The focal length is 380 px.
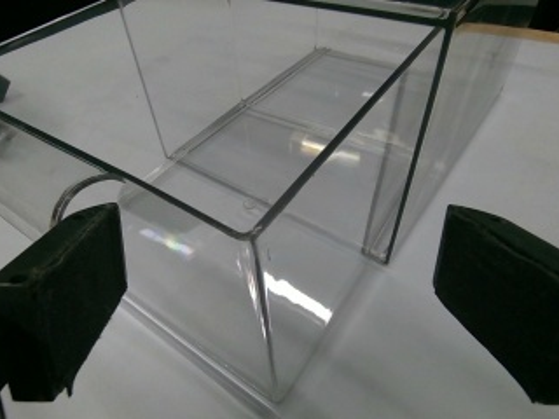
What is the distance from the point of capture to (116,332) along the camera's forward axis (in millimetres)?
170

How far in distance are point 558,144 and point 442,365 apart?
0.175 meters

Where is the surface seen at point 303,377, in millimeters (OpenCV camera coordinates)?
(9, 68, 153)

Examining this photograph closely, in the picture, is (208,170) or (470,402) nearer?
(470,402)

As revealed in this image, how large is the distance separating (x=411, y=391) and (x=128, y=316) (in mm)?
126

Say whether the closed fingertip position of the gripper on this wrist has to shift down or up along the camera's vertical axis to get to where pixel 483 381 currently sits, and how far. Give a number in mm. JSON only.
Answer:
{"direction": "down", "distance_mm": 60}

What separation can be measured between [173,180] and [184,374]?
12.5 centimetres

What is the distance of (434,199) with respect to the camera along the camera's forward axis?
216 mm

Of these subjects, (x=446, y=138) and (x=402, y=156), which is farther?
(x=446, y=138)

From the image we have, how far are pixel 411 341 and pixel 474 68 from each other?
0.114 metres

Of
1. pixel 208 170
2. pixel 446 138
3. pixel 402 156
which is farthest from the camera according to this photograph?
pixel 208 170

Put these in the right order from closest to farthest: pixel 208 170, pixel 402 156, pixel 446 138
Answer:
pixel 402 156, pixel 446 138, pixel 208 170

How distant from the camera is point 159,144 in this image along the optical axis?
265 millimetres

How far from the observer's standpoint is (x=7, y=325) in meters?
0.059

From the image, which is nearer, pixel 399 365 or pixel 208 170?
pixel 399 365

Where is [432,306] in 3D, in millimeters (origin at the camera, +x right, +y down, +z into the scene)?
(67, 43, 173)

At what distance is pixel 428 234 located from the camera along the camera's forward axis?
200 mm

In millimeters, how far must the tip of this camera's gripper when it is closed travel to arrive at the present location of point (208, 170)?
144

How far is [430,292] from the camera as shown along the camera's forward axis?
0.177 metres

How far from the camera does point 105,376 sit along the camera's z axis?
0.157m

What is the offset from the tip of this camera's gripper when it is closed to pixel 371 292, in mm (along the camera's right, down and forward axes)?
(42, 32, 65)

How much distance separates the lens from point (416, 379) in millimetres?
152

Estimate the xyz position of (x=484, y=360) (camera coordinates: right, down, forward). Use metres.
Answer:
(0.081, 0.060, 0.156)

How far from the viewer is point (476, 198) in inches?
8.58

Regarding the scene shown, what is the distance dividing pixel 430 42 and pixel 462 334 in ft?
0.386

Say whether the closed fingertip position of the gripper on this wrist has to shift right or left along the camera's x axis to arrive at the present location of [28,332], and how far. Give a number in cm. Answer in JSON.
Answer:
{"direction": "left", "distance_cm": 4.1}
